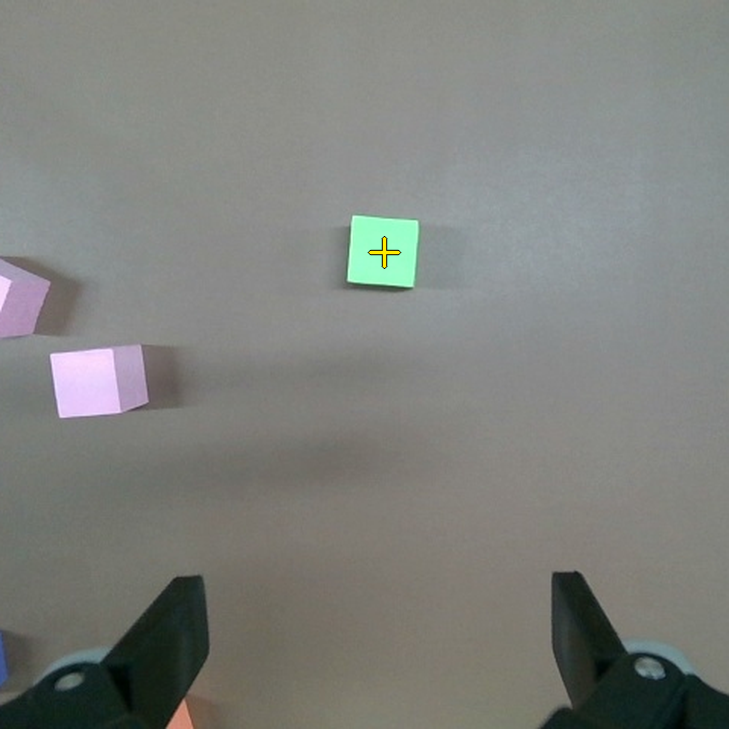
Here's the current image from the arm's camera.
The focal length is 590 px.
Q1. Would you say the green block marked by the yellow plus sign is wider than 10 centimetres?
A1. no

